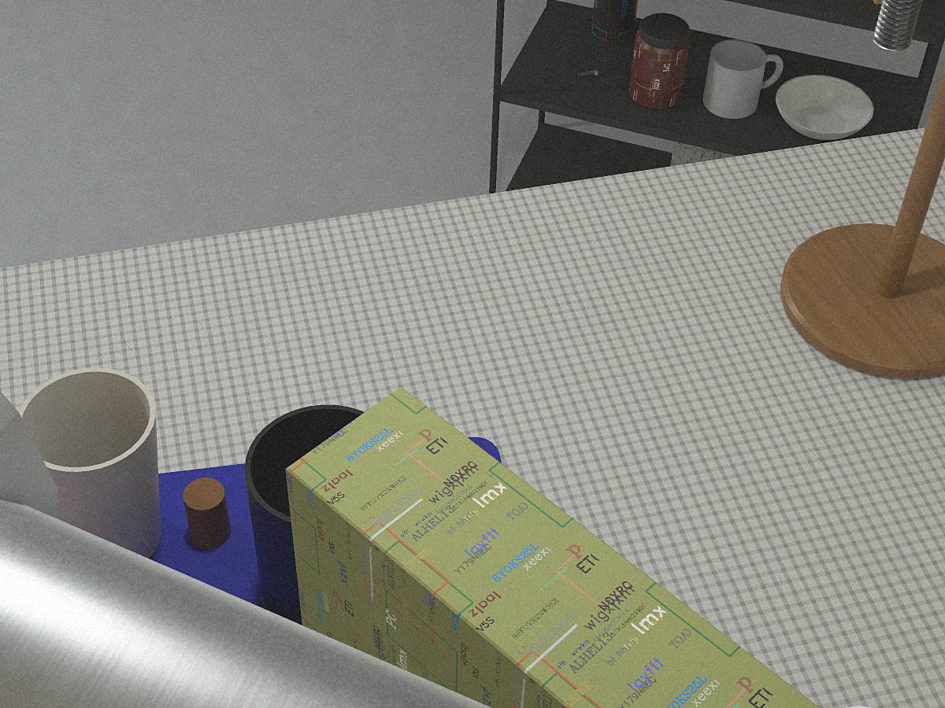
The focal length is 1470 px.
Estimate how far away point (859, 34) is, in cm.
272.9
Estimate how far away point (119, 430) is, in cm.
85.1
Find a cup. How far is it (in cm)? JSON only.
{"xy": [96, 434], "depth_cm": 85.3}
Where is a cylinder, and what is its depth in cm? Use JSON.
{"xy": [207, 513], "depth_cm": 85.0}
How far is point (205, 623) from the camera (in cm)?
30.7
